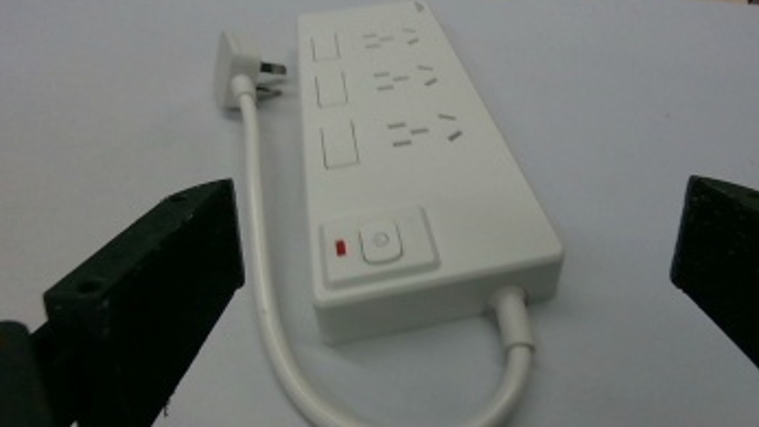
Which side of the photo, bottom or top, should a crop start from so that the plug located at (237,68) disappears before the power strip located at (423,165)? Top
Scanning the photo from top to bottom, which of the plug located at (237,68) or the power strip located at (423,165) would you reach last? The power strip
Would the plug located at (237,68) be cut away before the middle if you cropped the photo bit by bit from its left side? Yes
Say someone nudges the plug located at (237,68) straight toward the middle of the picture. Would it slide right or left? Right
